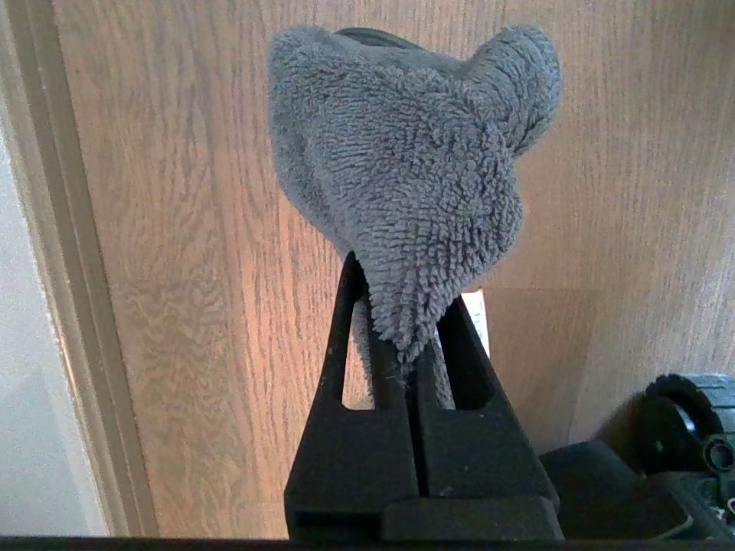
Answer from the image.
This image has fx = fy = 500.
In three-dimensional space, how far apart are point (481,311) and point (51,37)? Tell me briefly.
Roughly 45 cm in a straight line.

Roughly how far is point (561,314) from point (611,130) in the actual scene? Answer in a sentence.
I get 18 cm.

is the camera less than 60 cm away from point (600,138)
yes

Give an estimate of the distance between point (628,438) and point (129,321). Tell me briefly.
About 57 cm apart.

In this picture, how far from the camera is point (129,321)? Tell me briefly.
Approximately 50 cm.

